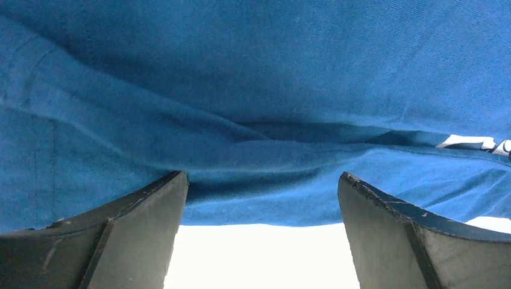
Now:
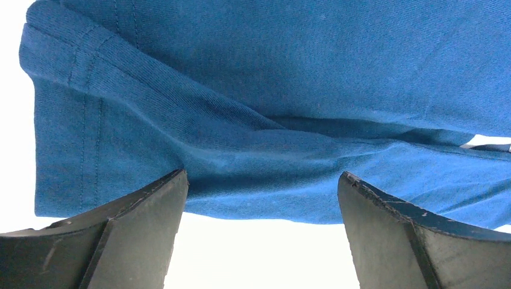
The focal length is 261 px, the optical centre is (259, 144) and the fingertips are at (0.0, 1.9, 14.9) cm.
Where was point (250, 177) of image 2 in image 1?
[225, 186]
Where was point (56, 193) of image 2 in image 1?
[6, 212]
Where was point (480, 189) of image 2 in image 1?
[455, 186]
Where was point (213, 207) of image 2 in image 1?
[186, 214]
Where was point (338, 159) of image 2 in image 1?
[315, 165]
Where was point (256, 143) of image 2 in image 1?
[228, 153]
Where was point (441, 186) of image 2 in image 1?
[418, 184]
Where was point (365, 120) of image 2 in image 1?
[343, 124]
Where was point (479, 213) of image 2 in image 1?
[453, 208]
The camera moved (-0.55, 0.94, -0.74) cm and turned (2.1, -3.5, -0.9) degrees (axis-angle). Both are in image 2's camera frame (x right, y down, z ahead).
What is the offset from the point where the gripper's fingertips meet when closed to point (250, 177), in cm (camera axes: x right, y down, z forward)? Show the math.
In image 1: (225, 186)
Lens distortion: small
Corrected for the turn = (225, 186) rotated by (-2.1, 3.5, 0.9) degrees = (240, 195)
Parallax in y = 195 - 177 = 18 px
Pixels from centre = 195 - 144 = 51 px
Depth = (focal length * move down - pixels from centre * move ahead) / parallax = (261 * 0.94 - 51 * (-0.74)) / 18 = (245.34 - (-37.74)) / 18 = 283.08 / 18 = 15.7 cm
Right of the camera = (x - centre x) * depth / focal length = (250 - 259) * 15.7 / 261 = -0.5 cm
Down from the camera = (y - centre y) * depth / focal length = (177 - 144) * 15.7 / 261 = 2.0 cm
Offset = (right, down, depth) - fingertips = (-0.5, 2.0, 15.7) - (0.0, 1.9, 14.9) = (-0.5, 0.1, 0.8) cm
Would the fingertips close on that exact spot? yes
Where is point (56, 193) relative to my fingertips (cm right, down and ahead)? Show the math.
In image 1: (6, 212)
Lens distortion: small
Corrected for the turn = (6, 212) rotated by (-2.1, 3.5, 0.9) degrees = (32, 215)
Parallax in x = 32 - 56 = -24 px
Pixels from centre = 32 - 259 = -227 px
Depth = (focal length * move right - pixels from centre * move ahead) / parallax = (261 * (-0.55) - (-227) * (-0.74)) / (-24) = (-143.55 - 167.98) / (-24) = -311.53 / (-24) = 13.0 cm
Right of the camera ~ -10.3 cm
Down from the camera ~ 2.5 cm
Offset = (right, down, depth) - fingertips = (-10.3, 2.5, 13.0) - (0.0, 1.9, 14.9) = (-10.3, 0.6, -1.9) cm
Would the fingertips close on that exact spot? no
